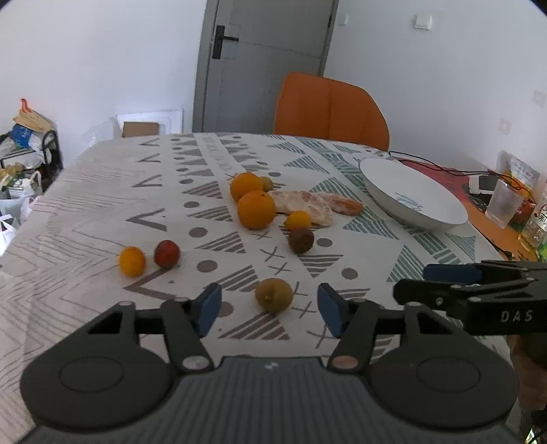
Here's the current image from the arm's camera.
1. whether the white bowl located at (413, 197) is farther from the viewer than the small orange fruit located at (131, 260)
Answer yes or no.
yes
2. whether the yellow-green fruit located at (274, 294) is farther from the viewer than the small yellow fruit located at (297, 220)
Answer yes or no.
no
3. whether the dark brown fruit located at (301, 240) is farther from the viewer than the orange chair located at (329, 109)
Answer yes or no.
no
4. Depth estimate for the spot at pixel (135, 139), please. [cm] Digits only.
43.5
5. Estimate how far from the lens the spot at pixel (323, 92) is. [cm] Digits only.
79.7
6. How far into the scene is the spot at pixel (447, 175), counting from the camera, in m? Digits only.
0.657
